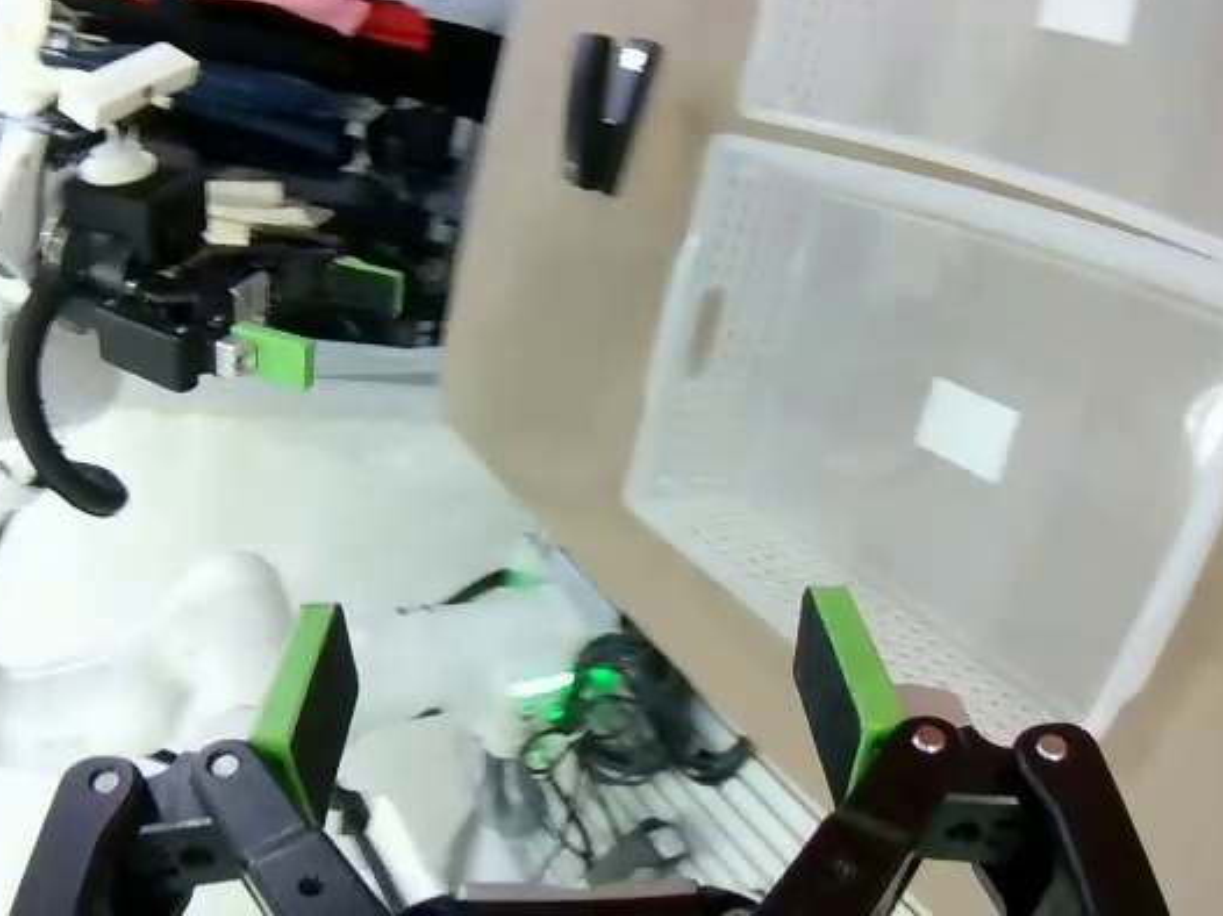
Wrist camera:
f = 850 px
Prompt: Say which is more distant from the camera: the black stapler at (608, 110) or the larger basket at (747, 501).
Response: I'd go with the black stapler.

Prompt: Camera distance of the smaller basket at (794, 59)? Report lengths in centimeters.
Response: I'd say 40.1 cm.

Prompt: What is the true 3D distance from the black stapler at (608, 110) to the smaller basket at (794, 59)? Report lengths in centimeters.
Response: Just about 21.9 cm.

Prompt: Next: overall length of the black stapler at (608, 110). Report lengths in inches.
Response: Best guess, 4.6 in.

